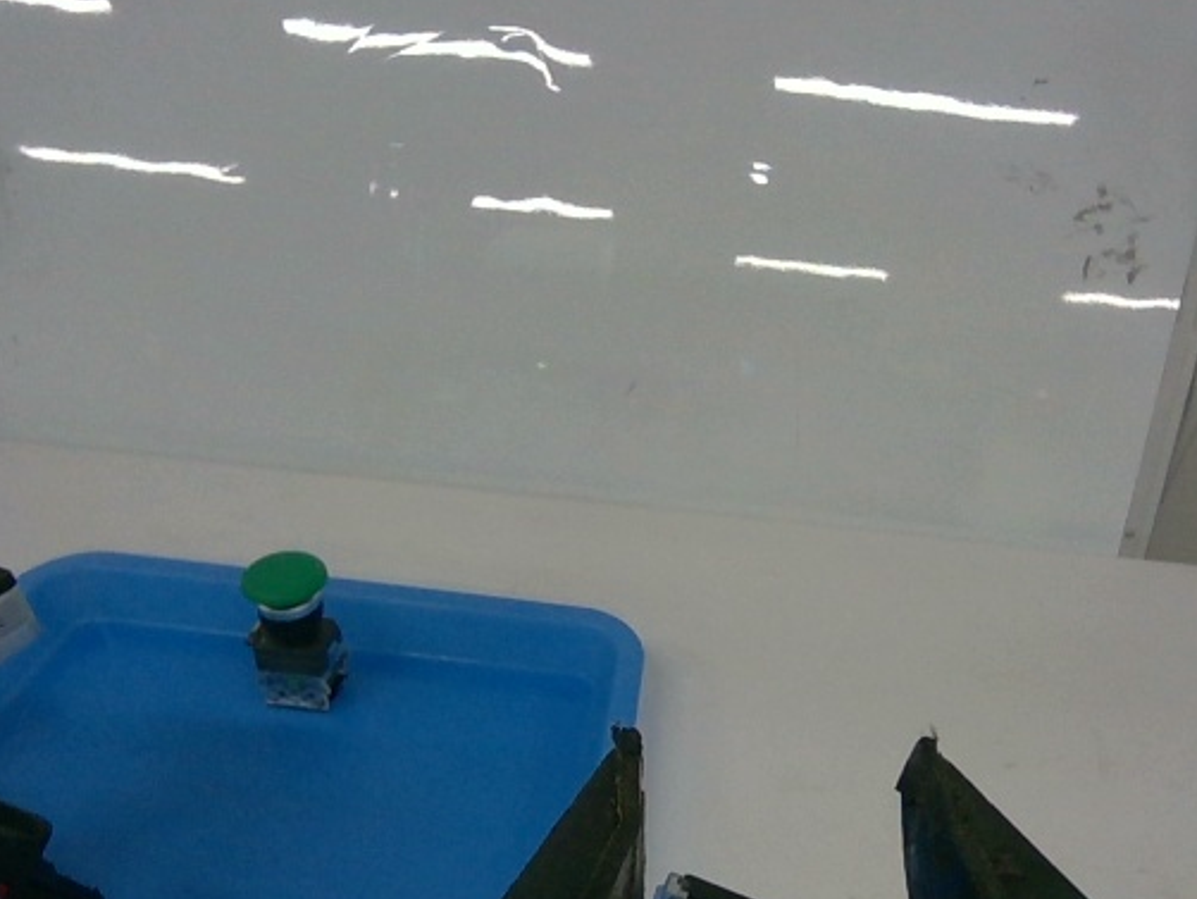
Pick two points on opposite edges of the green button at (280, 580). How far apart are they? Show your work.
True size ≈ 3.7 cm
Edge pixels: (242, 580), (325, 580)
Size in pixels = 325 − 242 = 83 px
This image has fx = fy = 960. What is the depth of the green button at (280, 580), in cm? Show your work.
Distance from the camera = focal length × true size / size in pixels = 960 × 3.7 / 83 = 42.8 cm
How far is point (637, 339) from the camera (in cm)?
63.4
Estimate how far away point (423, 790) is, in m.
0.44
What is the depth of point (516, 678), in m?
0.50
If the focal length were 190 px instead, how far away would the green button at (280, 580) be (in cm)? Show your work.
Distance from the camera = focal length × true size / size in pixels = 190 × 3.7 / 83 = 8.5 cm
